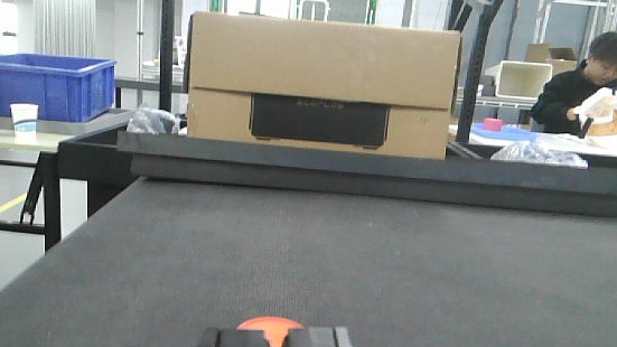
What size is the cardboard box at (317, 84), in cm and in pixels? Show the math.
True size ≈ 44.6 cm
Endpoints: (189, 74), (452, 96)
Apparent size = √((452 - 189)² + (96 - 74)²) = 264 px
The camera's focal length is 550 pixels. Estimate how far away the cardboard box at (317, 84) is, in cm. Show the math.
Depth = focal length · true size / apparent size = 550 · 44.6 / 264 = 92.9 cm
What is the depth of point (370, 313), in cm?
53.2
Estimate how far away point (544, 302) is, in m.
0.586
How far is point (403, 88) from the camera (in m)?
0.927
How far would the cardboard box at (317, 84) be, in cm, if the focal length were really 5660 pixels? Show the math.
Depth = focal length · true size / apparent size = 5660 · 44.6 / 264 = 956.2 cm
